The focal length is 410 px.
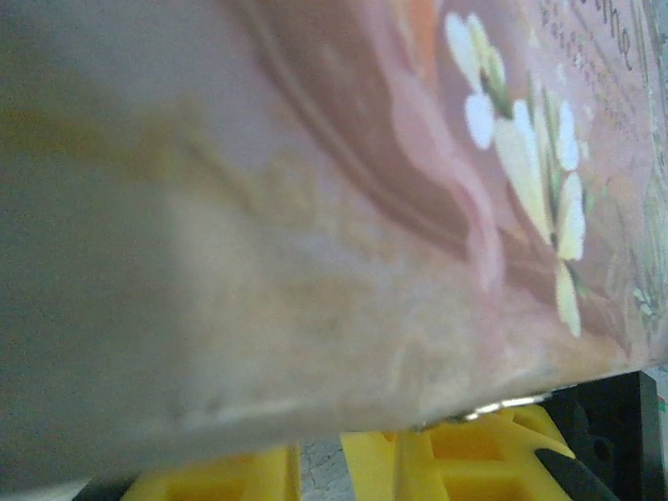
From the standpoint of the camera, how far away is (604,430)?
12.9 cm

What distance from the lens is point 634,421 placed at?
126mm

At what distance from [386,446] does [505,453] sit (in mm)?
53

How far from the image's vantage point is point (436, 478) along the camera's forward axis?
5.7 centimetres

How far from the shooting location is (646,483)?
116 millimetres

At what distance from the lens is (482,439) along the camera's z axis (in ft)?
0.23

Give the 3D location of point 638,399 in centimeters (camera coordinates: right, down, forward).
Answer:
(9.6, 4.7, 12.9)

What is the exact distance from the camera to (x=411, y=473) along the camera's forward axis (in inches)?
2.73

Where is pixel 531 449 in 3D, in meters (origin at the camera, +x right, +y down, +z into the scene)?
(0.029, 0.030, 0.062)

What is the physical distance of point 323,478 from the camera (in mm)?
172

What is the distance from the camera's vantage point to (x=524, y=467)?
0.06 meters

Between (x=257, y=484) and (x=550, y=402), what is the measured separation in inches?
3.95

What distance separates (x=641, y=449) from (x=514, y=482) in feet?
0.31

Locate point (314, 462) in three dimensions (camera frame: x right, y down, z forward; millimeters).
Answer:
(-10, 87, 168)

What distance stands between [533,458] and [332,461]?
136 mm

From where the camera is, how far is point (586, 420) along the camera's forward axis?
12.9 centimetres
